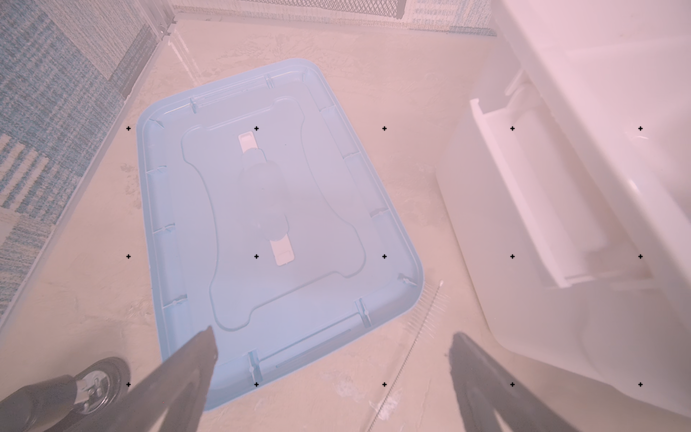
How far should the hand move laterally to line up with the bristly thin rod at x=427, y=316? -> 93 mm to the right or so.
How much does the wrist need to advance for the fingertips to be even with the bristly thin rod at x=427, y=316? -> About 100 mm, forward only.
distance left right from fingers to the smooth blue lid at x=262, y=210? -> About 74 mm to the left.
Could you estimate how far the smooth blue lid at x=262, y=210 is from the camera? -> The depth is 266 mm.
